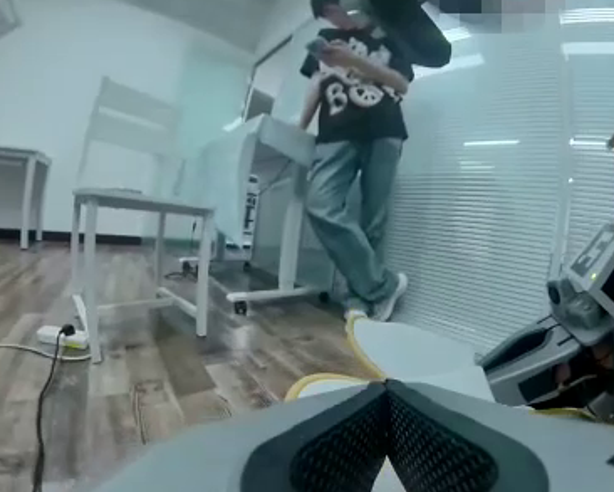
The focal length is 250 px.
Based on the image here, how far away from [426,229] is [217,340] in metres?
0.909

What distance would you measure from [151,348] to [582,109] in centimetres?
161.2

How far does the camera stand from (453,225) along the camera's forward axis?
0.907 m

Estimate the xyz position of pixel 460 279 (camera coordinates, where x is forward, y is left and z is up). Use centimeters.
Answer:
(87.3, -59.9, -13.3)

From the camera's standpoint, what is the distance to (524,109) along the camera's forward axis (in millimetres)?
676

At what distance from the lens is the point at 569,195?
1.820ft

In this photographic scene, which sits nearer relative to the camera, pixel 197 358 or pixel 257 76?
pixel 197 358

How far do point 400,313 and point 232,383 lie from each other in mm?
798

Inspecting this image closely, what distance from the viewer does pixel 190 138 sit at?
8.637 feet

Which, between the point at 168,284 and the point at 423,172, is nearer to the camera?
the point at 423,172

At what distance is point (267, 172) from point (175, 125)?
56.7 cm

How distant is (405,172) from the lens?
1106 millimetres

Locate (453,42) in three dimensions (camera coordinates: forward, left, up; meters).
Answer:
(0.908, -0.643, 1.013)

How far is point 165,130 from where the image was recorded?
978 millimetres

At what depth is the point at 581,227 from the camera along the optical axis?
52.6cm

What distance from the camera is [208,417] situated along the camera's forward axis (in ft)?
1.488

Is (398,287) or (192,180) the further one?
(192,180)
